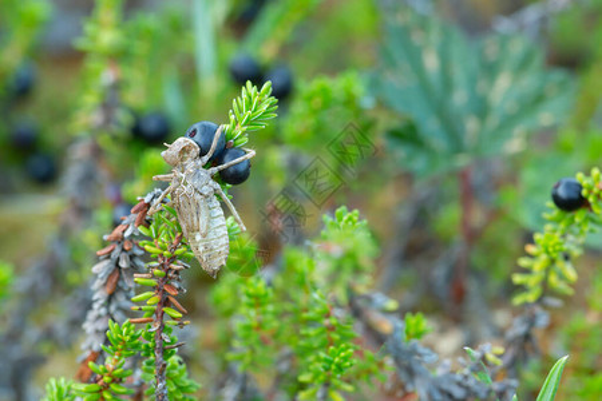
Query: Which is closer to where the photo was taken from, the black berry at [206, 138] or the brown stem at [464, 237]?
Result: black berry
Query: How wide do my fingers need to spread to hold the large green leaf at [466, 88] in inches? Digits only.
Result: 2.0
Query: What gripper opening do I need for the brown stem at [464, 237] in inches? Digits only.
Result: 0.1
